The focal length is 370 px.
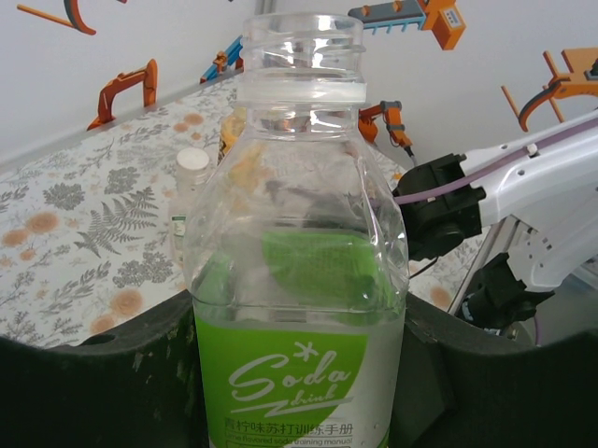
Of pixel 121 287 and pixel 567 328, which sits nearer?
pixel 121 287

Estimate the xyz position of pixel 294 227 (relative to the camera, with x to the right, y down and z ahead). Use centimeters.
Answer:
(0.0, 0.1, 8.3)

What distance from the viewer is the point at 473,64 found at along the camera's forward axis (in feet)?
2.32

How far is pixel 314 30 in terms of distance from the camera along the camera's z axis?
8.4 cm

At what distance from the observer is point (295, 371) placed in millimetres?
82

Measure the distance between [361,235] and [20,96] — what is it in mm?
718

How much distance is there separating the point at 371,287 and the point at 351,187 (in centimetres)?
2.4

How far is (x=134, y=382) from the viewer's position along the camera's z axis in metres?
0.06

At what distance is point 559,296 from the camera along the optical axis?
712mm

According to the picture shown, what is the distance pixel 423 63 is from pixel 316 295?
2.667ft

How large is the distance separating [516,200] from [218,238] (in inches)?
12.98

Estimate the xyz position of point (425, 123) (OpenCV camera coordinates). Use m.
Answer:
(0.297, -0.231, 0.831)

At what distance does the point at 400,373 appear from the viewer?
0.09 metres

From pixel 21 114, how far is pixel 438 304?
2.546 ft

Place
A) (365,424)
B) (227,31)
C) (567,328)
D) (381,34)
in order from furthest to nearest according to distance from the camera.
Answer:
(227,31) → (381,34) → (567,328) → (365,424)

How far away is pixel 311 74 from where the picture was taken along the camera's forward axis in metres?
0.09

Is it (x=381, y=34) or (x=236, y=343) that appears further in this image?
(x=381, y=34)

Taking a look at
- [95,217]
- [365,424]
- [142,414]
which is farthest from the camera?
[95,217]

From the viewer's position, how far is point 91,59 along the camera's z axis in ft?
2.12

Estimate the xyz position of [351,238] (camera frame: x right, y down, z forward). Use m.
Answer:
(0.013, 0.003, 0.082)

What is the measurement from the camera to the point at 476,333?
8.1 cm

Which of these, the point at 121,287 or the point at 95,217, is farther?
the point at 95,217
